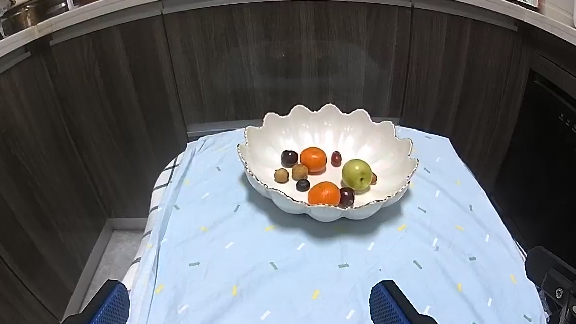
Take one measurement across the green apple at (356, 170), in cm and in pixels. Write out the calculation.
True size ~ 4.8 cm
Edges: (356, 158), (356, 190)
Size in the image = 190 - 158 = 32 px
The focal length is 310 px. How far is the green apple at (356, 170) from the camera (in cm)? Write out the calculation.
Distance = focal length * true size / size in the image = 310 * 4.8 / 32 = 46.5 cm
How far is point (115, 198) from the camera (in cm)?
100.2
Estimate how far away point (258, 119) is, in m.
0.789
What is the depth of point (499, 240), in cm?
34.8
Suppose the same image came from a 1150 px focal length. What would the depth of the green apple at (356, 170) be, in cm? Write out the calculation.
Distance = focal length * true size / size in the image = 1150 * 4.8 / 32 = 172.5 cm
